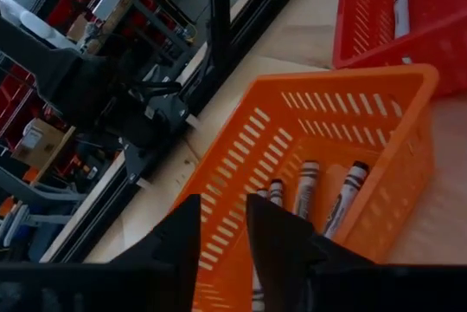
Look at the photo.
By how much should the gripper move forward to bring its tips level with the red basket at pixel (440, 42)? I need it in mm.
28 mm
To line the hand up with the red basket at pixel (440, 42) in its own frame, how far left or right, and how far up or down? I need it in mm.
Right: 88 mm, up: 61 mm
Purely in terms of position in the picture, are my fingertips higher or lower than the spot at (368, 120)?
Lower
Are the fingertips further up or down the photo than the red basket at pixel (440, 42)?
Down
